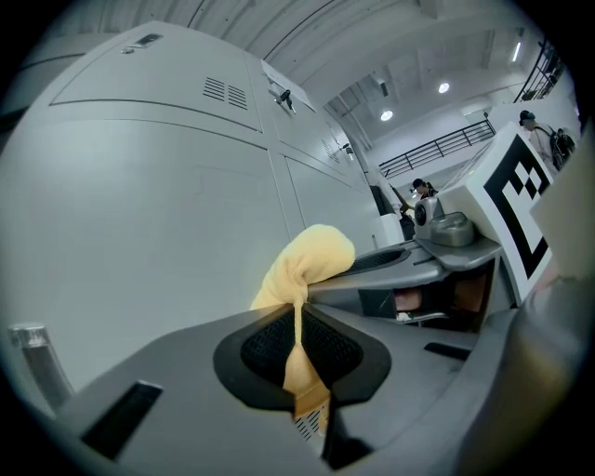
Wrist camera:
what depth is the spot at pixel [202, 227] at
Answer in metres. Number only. 0.093
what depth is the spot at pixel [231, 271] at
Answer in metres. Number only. 0.100
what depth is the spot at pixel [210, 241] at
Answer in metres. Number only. 0.095
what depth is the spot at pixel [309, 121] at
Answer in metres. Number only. 0.320
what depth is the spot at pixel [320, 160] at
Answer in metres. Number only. 0.277
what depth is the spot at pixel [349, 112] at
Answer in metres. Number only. 3.538
